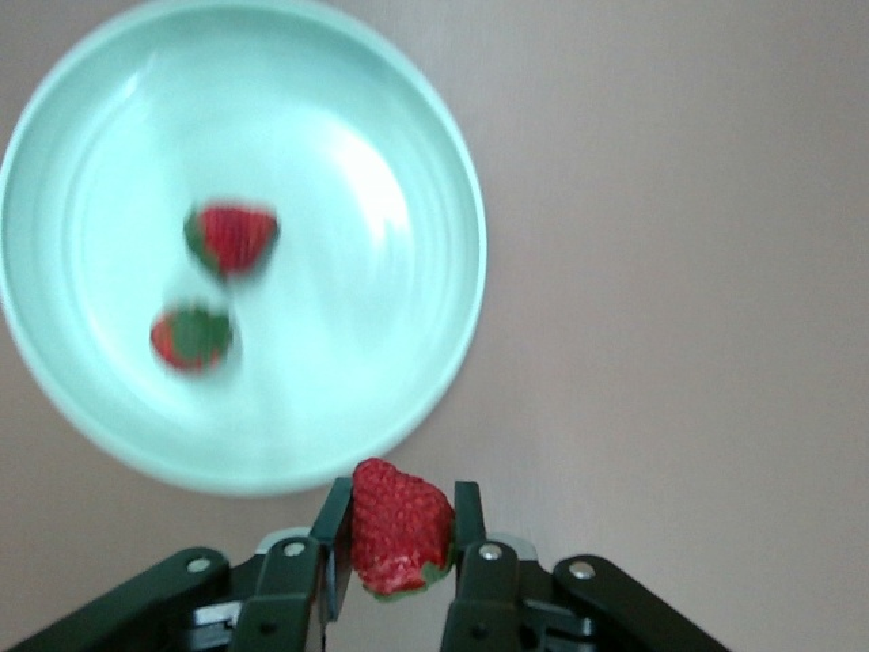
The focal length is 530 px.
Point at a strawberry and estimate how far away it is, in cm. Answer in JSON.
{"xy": [399, 526], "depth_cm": 12.9}
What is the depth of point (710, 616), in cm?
25.8
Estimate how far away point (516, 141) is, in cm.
23.6
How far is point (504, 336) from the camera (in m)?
0.243
